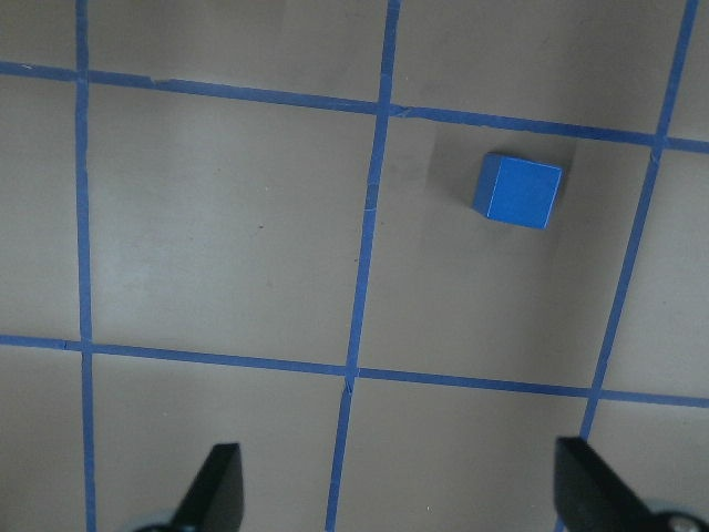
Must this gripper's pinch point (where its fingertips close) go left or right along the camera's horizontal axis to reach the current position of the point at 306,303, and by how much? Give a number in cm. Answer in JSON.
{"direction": "left", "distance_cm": 5.8}

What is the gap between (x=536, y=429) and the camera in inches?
20.02

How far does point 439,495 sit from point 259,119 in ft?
1.33

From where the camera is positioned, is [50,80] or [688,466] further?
[688,466]

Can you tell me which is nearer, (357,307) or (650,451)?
(357,307)

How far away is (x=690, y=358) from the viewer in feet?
1.62

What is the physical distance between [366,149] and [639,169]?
9.34 inches

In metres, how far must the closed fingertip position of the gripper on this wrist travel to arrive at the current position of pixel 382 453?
0.38

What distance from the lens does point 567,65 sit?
42.2 centimetres

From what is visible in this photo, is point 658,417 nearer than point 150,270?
No

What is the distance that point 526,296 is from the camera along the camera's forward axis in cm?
47.2

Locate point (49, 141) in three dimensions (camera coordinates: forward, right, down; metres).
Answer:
(0.428, -0.256, -0.104)

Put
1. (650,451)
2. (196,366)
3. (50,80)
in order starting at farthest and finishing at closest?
(650,451)
(196,366)
(50,80)

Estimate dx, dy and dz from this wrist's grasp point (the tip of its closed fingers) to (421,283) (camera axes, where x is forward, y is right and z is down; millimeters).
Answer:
(307, 47, -42)

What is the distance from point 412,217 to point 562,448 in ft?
1.06

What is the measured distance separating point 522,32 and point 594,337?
0.917 ft

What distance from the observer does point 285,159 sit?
43.6 centimetres

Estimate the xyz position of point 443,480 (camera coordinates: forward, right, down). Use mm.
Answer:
(521, 88, 217)

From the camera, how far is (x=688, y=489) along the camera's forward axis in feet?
1.74

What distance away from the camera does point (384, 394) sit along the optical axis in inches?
19.49

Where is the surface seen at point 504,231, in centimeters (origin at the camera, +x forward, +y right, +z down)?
(45.6, 13.1, -3.1)

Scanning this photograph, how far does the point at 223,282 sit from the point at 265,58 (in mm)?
194

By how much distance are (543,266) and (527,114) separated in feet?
0.44

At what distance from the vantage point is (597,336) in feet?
1.59

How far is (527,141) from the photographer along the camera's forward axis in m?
0.44

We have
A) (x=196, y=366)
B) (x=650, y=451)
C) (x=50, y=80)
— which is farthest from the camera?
(x=650, y=451)

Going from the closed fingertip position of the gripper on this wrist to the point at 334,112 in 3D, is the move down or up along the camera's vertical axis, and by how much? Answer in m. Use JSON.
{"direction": "up", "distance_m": 0.185}
